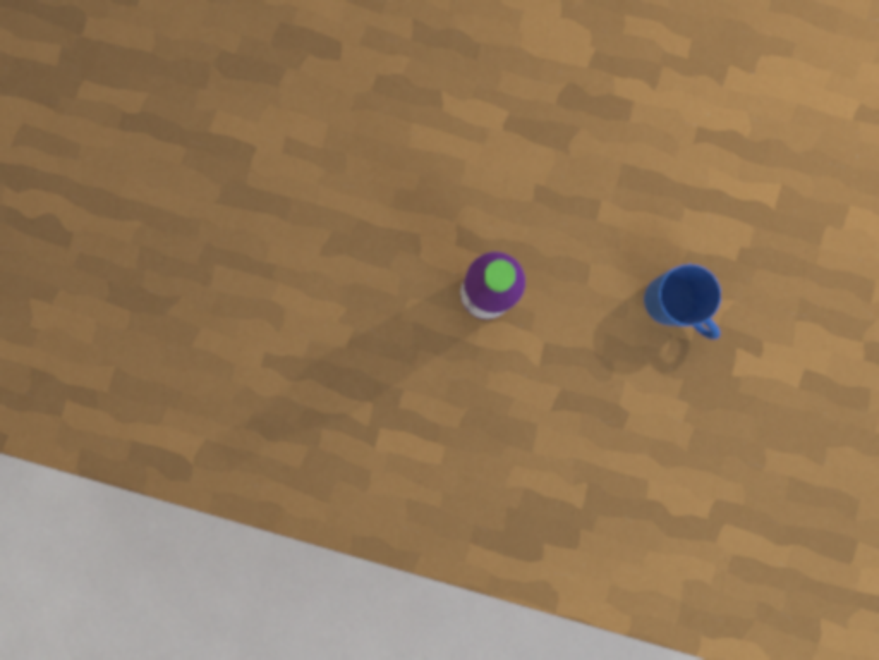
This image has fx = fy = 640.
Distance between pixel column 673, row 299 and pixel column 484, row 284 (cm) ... 31.0 centimetres
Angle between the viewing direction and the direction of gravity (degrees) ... 2 deg
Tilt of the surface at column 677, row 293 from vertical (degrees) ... 90 deg
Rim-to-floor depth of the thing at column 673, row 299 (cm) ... 6.7 centimetres
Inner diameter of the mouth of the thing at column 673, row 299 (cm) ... 7.1 centimetres
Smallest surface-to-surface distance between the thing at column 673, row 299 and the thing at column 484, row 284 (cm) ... 17.0 centimetres
